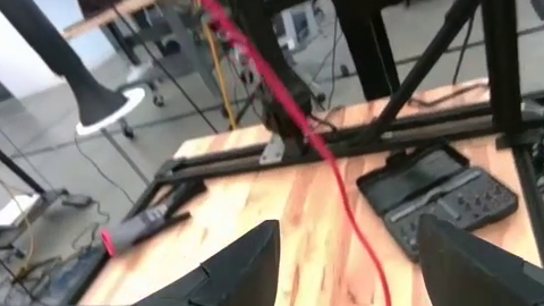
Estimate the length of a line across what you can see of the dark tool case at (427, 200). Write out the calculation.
Real size ~ 15.6 cm
Edges: (388, 228), (476, 166)
Apparent size = sqrt((476 - 388)**2 + (228 - 166)**2) = 108 px
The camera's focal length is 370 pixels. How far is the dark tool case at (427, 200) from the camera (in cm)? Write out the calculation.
Distance from the camera = focal length * real size / apparent size = 370 * 15.6 / 108 = 53.4 cm
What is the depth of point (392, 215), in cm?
51.0
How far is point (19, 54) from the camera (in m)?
4.209
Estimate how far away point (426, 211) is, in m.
0.494
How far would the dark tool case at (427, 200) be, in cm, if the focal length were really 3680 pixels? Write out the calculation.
Distance from the camera = focal length * real size / apparent size = 3680 * 15.6 / 108 = 531.6 cm
